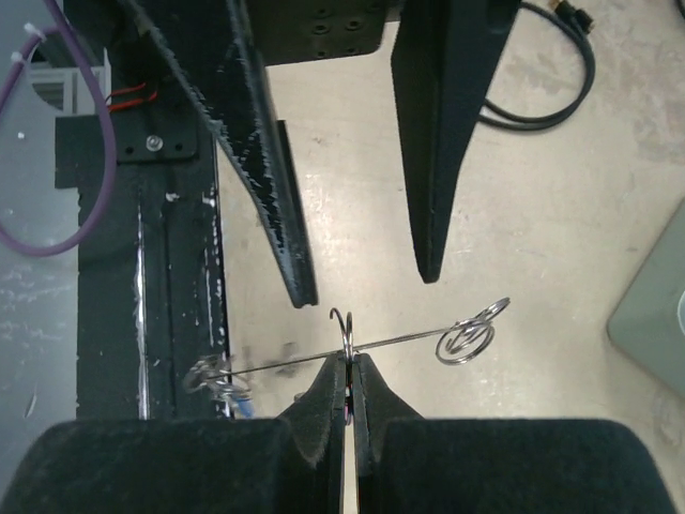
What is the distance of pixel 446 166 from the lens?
11.7 centimetres

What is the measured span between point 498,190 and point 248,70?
1.213ft

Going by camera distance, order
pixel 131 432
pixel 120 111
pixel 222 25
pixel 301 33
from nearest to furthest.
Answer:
pixel 131 432 → pixel 222 25 → pixel 301 33 → pixel 120 111

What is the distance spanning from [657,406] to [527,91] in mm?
314

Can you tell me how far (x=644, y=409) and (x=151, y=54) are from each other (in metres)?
0.508

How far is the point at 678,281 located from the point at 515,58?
0.267m

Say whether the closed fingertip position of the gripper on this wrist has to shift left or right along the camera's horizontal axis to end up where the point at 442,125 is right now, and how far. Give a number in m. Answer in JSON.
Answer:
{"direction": "right", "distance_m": 0.021}

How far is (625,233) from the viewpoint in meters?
0.426

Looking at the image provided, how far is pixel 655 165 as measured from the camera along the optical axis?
17.64 inches

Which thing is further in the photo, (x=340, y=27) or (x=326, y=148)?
(x=326, y=148)

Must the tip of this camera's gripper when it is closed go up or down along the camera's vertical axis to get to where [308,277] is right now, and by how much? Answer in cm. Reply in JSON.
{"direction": "up", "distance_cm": 2.2}

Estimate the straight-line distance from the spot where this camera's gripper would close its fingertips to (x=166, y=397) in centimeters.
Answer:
26.3

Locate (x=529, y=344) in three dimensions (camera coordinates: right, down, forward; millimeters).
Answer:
(161, 75, 393)

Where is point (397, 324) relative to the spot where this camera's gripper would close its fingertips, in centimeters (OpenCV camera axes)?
(4.4, 2.9, 24.1)

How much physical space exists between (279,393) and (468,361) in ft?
0.514

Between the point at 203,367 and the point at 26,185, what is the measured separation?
21.1 centimetres

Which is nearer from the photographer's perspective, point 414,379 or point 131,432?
point 131,432

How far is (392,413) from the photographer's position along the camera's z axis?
0.089 metres

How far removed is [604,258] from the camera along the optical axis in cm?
41.8

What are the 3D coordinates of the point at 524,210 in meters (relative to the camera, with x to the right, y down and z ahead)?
(0.169, -0.043, 0.424)

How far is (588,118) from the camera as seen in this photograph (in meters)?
0.455

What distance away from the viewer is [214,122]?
102mm

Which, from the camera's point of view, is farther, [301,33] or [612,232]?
[612,232]

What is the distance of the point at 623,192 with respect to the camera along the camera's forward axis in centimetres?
43.7

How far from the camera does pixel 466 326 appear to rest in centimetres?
38.6

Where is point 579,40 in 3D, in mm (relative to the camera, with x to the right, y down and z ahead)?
(246, -224, 473)

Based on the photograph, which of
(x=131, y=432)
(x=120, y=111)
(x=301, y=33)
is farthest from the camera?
(x=120, y=111)
